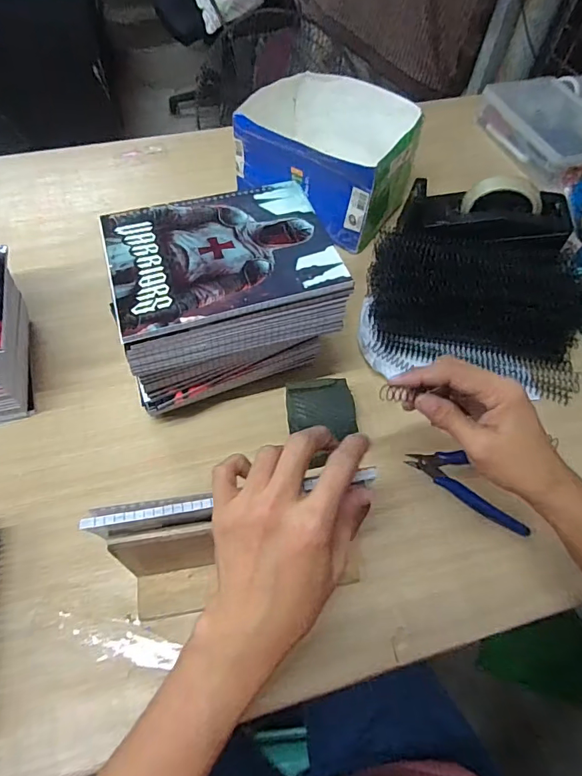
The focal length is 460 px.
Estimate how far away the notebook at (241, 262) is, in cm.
40.9
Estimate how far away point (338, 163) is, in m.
0.602
